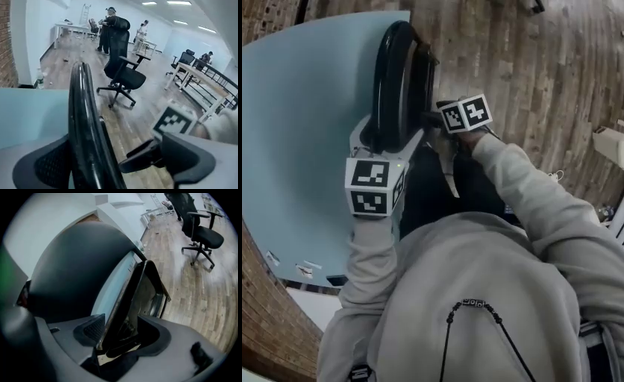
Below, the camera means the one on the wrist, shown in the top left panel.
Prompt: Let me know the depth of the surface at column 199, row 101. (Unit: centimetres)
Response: It's 240.7 cm away.

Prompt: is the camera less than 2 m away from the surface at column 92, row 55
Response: no

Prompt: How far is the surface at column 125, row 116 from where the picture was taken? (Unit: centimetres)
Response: Around 142.8 cm.

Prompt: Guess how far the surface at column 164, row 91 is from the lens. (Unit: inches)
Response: The depth is 96.9 in.

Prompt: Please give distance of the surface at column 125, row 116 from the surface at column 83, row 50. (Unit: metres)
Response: Looks like 2.767 m.

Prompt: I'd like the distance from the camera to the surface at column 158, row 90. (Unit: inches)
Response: Somewhere near 93.8 in.

